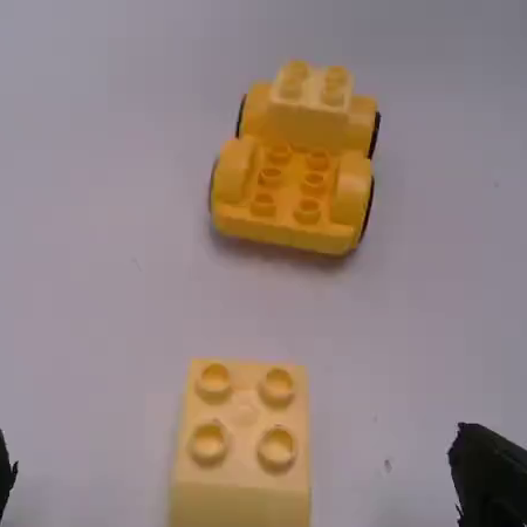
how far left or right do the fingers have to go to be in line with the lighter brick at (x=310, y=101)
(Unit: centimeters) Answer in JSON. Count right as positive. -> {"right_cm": 3.1}
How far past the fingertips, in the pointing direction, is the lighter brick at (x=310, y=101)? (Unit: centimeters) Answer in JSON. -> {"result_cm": 12.1}
